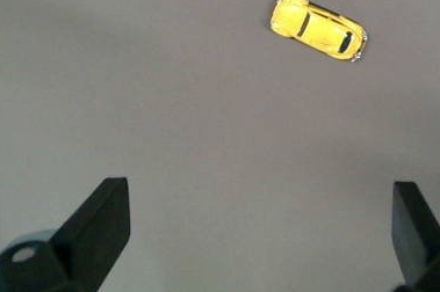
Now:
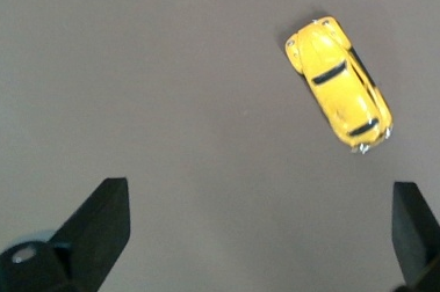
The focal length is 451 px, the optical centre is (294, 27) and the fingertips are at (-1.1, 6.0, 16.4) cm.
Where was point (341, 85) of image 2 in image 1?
[314, 27]
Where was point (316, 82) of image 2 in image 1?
[300, 35]
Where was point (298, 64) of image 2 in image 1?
[284, 32]
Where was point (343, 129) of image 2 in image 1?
[333, 51]
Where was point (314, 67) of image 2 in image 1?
[294, 28]
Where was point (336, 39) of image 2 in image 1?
[297, 4]
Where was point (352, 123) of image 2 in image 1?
[336, 44]
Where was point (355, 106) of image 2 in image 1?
[331, 33]
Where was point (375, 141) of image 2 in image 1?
[361, 47]
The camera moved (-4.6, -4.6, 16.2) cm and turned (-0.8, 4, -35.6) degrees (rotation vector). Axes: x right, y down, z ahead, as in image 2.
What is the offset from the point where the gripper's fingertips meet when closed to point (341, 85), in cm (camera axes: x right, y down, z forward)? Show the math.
In image 1: (314, 27)
Lens distortion: small
Corrected for the turn = (314, 27) rotated by (0.8, -4, 35.6) degrees = (283, 23)
Disparity in y = 23 - 85 = -62 px
Pixels from centre = 23 - 27 = -4 px
Depth = (focal length * move down - pixels from centre * move ahead) / disparity = (451 * (-4.6) - (-4) * 16.2) / (-62) = (-2074.6 - (-64.8)) / (-62) = -2009.8 / (-62) = 32.4 cm
Right of the camera = (x - centre x) * depth / focal length = (341 - 294) * 32.4 / 451 = 3.4 cm
Down from the camera = (y - centre y) * depth / focal length = (85 - 27) * 32.4 / 451 = 4.2 cm
Offset = (right, down, depth) - fingertips = (3.4, 4.2, 32.4) - (-1.1, 6.0, 16.4) = (4.5, -1.8, 16.0) cm
Would the fingertips close on that exact spot? no
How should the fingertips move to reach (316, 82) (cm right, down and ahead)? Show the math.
In image 1: (300, 35)
Lens distortion: small
Corrected for the turn = (300, 35) rotated by (0.8, -4, 35.6) degrees = (267, 22)
Disparity in y = 22 - 82 = -60 px
Pixels from centre = 22 - 27 = -5 px
Depth = (focal length * move down - pixels from centre * move ahead) / disparity = (451 * (-4.6) - (-5) * 16.2) / (-60) = (-2074.6 - (-81)) / (-60) = -1993.6 / (-60) = 33.2 cm
Right of the camera = (x - centre x) * depth / focal length = (316 - 294) * 33.2 / 451 = 1.6 cm
Down from the camera = (y - centre y) * depth / focal length = (82 - 27) * 33.2 / 451 = 4.0 cm
Offset = (right, down, depth) - fingertips = (1.6, 4.0, 33.2) - (-1.1, 6.0, 16.4) = (2.7, -2.0, 16.8) cm
Would the fingertips close on that exact spot? no
